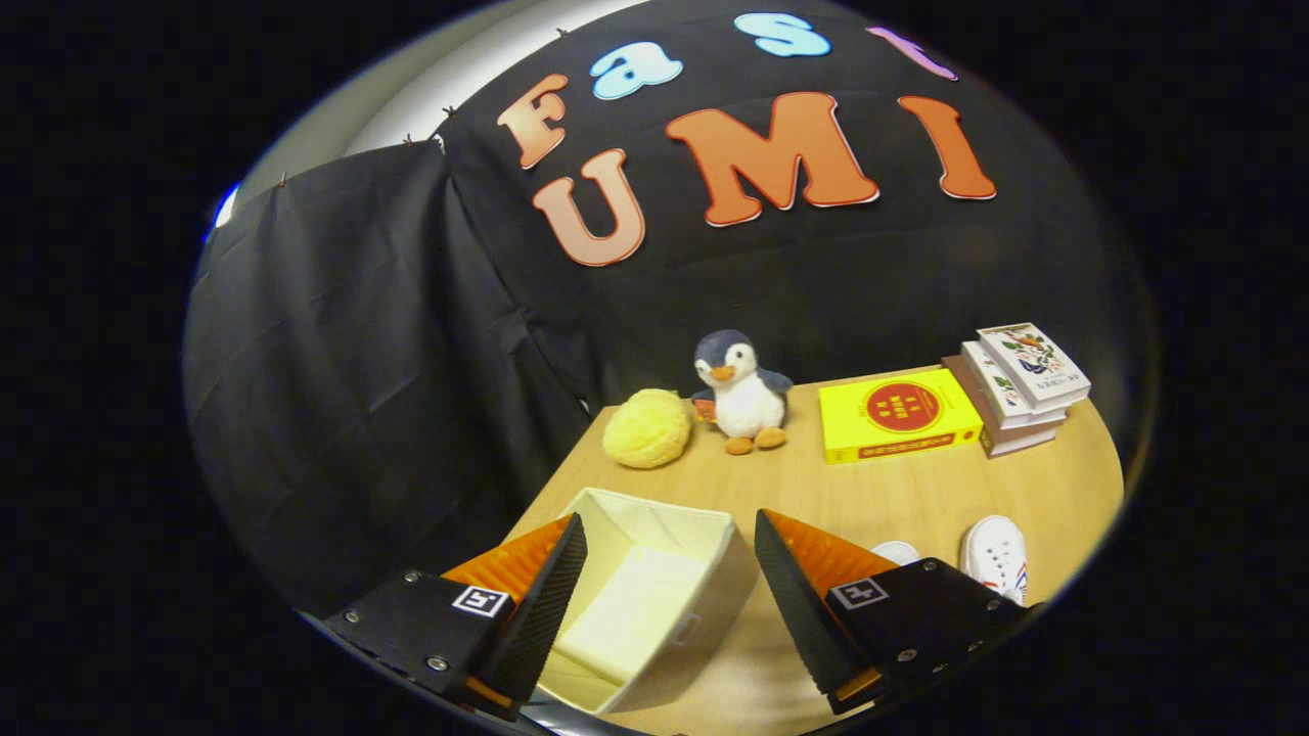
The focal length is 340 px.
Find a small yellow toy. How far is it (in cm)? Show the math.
Pixel: (647, 432)
Opposite edges: (608, 423), (688, 434)
Apparent size = √((688 - 608)² + (434 - 423)²) = 81 px
True size ≈ 14.0 cm
Distance = focal length · true size / apparent size = 340 · 14.0 / 81 = 58.8 cm
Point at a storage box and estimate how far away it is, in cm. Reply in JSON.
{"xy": [670, 570], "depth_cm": 37.3}
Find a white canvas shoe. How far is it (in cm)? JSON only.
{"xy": [897, 550], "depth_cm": 27.6}
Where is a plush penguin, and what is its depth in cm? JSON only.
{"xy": [748, 389], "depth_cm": 52.0}
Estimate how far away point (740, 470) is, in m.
0.52
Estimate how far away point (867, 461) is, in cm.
42.4
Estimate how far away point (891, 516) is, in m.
0.33
